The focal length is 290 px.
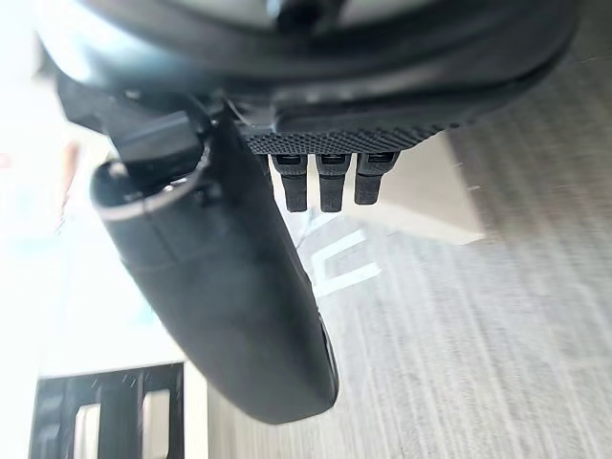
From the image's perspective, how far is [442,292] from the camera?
2.318 feet

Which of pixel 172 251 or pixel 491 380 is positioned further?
pixel 491 380

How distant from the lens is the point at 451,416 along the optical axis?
0.656m

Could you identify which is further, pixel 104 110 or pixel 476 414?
pixel 476 414

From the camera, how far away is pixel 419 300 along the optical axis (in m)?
0.753

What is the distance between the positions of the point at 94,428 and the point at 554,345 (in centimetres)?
138.8

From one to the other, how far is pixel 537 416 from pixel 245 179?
0.746 meters

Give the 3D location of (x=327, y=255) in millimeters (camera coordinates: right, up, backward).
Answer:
(64, -85, -1045)

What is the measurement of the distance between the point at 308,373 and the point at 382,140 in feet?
0.221

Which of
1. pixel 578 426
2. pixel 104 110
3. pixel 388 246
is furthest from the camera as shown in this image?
pixel 388 246

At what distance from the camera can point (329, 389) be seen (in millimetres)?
85

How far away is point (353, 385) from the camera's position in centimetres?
88.6

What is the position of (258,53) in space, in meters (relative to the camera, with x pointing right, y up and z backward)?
(-0.008, 0.027, -0.044)

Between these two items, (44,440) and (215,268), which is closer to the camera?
(215,268)

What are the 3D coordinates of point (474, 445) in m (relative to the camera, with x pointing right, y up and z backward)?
(0.356, -0.458, -0.612)

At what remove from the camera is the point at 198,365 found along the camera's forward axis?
0.223ft

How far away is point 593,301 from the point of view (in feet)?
1.626

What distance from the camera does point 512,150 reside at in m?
0.615

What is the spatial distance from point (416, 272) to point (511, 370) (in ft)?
0.933

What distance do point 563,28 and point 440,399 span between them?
2.673 ft

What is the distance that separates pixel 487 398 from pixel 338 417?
48.4cm

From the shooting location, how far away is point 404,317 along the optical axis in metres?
0.778

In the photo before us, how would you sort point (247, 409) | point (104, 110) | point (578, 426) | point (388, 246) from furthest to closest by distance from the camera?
point (388, 246) → point (578, 426) → point (247, 409) → point (104, 110)
